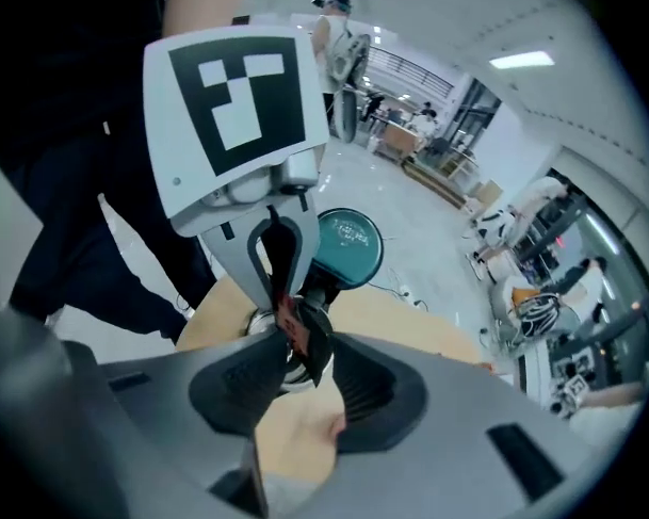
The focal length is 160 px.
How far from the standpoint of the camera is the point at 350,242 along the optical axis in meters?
0.168

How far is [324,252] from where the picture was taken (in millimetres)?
168

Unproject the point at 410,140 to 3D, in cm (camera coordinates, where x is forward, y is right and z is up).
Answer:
(237.7, 163.5, 218.5)

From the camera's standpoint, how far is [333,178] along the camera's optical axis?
1.669 meters

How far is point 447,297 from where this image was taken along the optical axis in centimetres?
122.5

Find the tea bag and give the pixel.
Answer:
(295, 323)

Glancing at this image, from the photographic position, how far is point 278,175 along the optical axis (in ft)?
0.316

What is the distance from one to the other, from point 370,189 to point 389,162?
1481mm

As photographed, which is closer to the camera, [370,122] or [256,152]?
[256,152]

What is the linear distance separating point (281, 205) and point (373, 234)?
101 millimetres

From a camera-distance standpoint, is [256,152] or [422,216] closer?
[256,152]

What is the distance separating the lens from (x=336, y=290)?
7.01 inches

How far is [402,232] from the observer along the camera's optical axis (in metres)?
1.495

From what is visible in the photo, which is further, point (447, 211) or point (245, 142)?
point (447, 211)

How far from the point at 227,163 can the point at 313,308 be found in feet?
0.490

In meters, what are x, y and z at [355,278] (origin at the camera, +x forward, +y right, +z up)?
(0.167, 0.032, -0.020)

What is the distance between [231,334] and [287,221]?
0.988ft

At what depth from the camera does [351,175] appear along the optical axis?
184.8 cm
